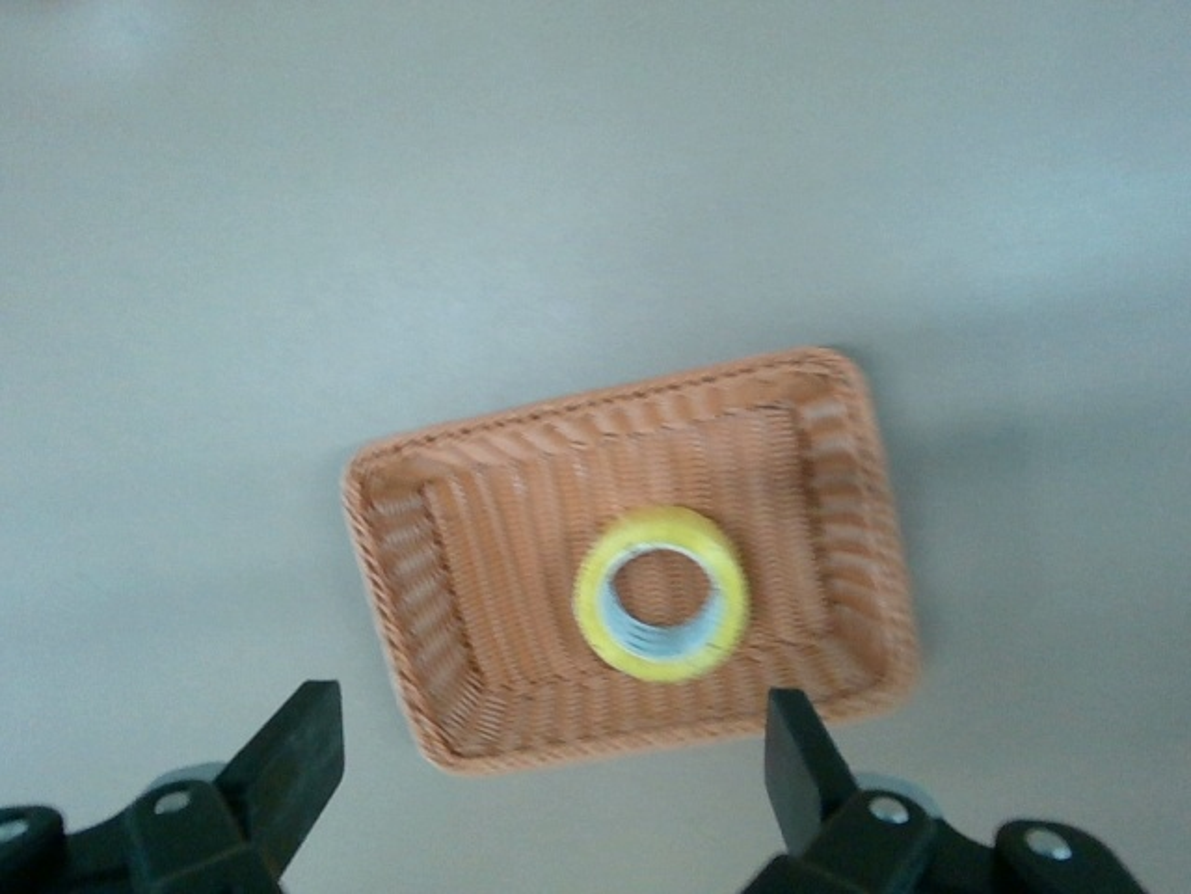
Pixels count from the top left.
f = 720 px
### Which would hide a smaller part of the camera image when carried close to the lens, the basket at <402, 576> or the tape?
the tape

### Would the tape fit inside a box that only just holds the basket at <402, 576>?
yes

### With sorted(objs, key=lambda o: o.x), would the basket at <402, 576> appear after or before a detection at the image's centre column?
before

